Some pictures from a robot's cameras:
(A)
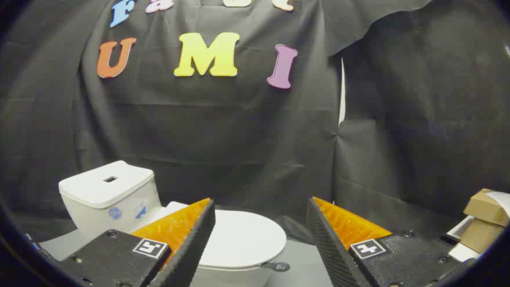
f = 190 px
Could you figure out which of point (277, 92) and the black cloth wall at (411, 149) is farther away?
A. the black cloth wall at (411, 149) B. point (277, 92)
B
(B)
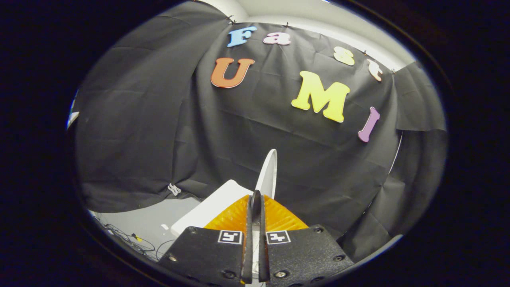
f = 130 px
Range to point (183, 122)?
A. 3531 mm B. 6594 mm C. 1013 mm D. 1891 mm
C
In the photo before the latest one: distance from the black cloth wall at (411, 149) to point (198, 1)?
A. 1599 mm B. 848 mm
A
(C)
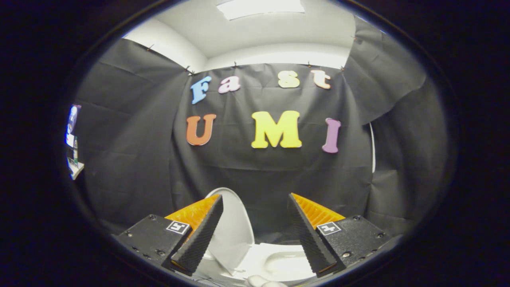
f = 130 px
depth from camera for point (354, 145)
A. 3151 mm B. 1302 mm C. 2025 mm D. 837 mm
D
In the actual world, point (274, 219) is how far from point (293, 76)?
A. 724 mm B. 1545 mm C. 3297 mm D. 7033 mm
B
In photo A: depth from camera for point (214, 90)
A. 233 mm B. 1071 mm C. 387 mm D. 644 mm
B
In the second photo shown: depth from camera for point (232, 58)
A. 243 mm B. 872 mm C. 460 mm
B
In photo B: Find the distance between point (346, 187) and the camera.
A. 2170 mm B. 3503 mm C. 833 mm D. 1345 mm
C
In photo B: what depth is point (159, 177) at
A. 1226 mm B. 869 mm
B
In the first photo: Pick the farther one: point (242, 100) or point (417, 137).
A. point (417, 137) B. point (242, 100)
B
